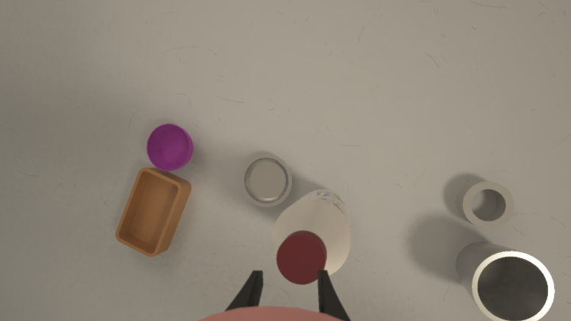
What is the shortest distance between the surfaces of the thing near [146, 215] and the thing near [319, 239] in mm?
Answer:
132
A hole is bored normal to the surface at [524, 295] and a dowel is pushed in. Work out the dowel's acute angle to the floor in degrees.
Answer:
6
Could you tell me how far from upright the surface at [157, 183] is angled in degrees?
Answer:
90
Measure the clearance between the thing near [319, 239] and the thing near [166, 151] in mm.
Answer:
134
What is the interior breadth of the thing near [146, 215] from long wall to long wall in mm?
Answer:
50
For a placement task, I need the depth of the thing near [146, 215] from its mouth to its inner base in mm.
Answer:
18
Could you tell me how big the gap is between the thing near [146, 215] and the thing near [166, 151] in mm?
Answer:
5
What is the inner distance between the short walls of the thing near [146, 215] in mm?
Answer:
87
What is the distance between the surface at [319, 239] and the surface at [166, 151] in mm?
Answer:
257
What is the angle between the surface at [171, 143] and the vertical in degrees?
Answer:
90
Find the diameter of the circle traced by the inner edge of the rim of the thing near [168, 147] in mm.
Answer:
52
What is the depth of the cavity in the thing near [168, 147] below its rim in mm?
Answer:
18
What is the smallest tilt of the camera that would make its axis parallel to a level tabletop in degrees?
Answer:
78
